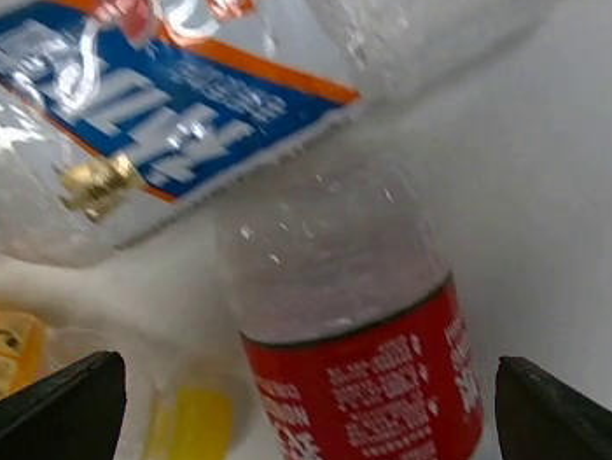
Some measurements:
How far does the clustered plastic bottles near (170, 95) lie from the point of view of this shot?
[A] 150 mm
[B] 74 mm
[A] 150 mm
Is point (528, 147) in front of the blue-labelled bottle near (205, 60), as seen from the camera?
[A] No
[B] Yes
[A] No
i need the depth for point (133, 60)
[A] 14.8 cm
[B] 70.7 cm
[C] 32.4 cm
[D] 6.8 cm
[A] 14.8 cm
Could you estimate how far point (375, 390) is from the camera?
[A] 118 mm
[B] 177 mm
[B] 177 mm
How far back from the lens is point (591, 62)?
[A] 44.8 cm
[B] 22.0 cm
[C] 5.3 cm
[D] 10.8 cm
[B] 22.0 cm
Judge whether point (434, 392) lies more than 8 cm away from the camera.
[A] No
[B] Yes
[B] Yes
